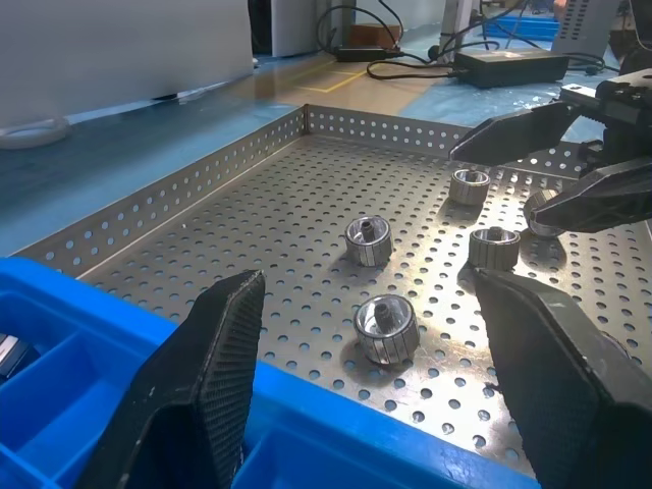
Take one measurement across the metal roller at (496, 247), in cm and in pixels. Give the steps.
True span ≈ 3.4 cm
Edge pixels: (469, 245), (517, 250)
Span in pixels = √((517 − 469)² + (250 − 245)²) = 48 px
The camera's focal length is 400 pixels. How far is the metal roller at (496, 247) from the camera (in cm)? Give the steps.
Depth = focal length × true span ÷ span in pixels = 400 × 3.4 ÷ 48 = 28.3 cm
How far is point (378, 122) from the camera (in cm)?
50.5
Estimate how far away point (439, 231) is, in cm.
34.7
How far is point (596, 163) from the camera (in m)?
0.226
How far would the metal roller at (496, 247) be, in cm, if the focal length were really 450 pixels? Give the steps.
Depth = focal length × true span ÷ span in pixels = 450 × 3.4 ÷ 48 = 31.9 cm
